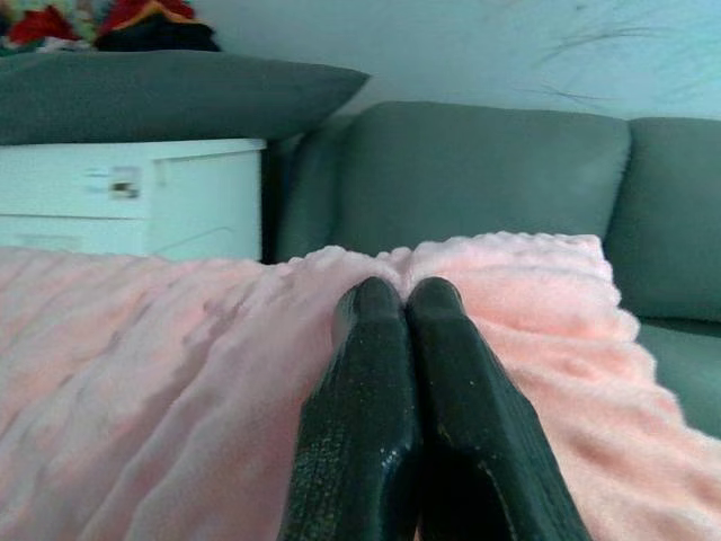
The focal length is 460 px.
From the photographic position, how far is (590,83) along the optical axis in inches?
36.94

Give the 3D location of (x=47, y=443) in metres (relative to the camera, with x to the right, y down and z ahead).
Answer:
(-0.097, 0.054, 0.141)

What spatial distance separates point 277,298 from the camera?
0.151 metres

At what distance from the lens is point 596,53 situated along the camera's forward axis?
91.7 cm

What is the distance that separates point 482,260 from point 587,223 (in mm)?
838

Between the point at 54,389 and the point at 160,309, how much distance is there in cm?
4.6

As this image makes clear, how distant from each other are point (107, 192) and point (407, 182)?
20.63 inches

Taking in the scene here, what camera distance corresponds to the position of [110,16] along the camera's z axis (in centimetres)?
113.4

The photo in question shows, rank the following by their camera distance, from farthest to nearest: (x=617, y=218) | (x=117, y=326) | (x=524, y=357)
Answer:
(x=617, y=218) → (x=117, y=326) → (x=524, y=357)

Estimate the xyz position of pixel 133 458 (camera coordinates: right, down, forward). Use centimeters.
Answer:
(-6.0, 4.9, 11.9)

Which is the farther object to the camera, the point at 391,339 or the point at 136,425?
the point at 136,425

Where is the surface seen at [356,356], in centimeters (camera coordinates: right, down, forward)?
(-0.1, 1.2, 6.6)

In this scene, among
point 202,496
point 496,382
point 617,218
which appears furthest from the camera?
point 617,218

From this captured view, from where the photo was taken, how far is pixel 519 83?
38.23 inches

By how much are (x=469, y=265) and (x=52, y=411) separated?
0.144m

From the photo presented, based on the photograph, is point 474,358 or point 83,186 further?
point 83,186

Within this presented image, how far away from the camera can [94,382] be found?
15.9 cm

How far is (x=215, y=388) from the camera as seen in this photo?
0.116 meters

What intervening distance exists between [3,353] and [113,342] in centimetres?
4.6

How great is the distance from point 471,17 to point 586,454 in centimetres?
104.5

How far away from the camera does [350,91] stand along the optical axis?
89.7 centimetres

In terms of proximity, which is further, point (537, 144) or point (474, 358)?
point (537, 144)

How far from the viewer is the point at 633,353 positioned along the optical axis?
4.60 inches
